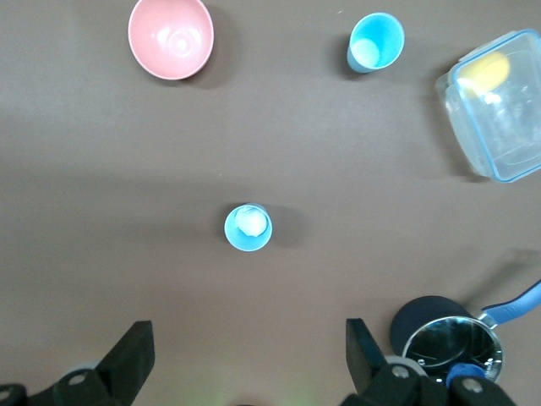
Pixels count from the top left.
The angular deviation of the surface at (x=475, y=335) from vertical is 60°.
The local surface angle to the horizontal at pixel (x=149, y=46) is 42°.
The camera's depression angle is 79°.
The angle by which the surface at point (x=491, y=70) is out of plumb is 82°.
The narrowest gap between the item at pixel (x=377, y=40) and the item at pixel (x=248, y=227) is 27 centimetres.
